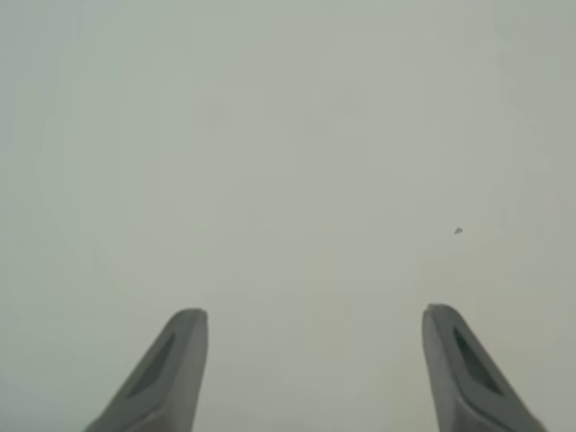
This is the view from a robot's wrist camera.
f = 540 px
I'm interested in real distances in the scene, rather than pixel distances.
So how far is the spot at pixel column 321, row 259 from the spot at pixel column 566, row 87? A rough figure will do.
236 millimetres
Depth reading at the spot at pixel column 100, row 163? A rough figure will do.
447 millimetres
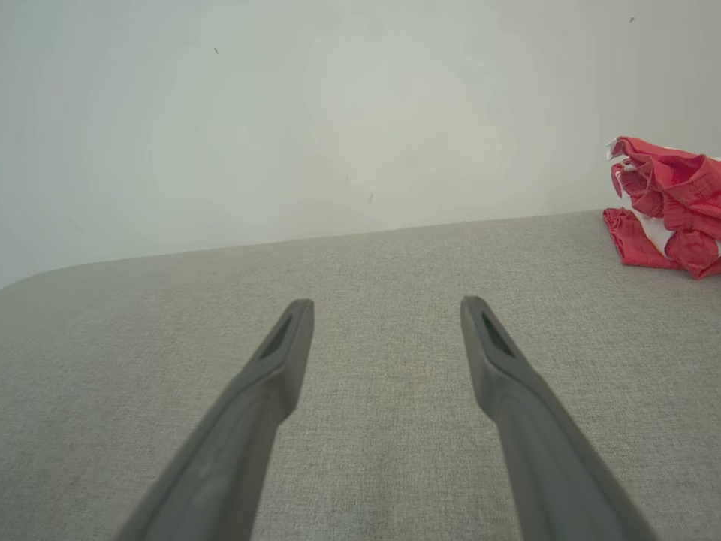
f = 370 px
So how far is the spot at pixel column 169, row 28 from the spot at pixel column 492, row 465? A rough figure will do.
697 millimetres
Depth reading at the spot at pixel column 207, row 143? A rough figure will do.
649 millimetres
